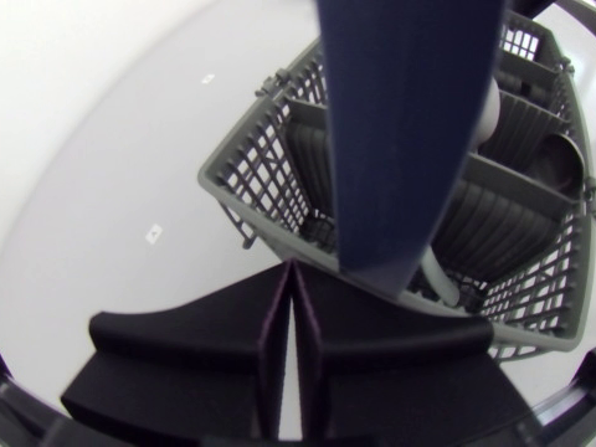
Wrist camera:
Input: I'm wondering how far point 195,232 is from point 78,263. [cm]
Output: 17.2 centimetres
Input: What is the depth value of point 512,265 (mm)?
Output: Estimated at 116 millimetres.
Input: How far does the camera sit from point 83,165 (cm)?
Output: Approximately 33.5 centimetres.
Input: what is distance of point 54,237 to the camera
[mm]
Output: I'd estimate 286 millimetres.
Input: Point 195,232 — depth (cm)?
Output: The camera is 23.5 centimetres from point 195,232.
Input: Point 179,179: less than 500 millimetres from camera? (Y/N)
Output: Y
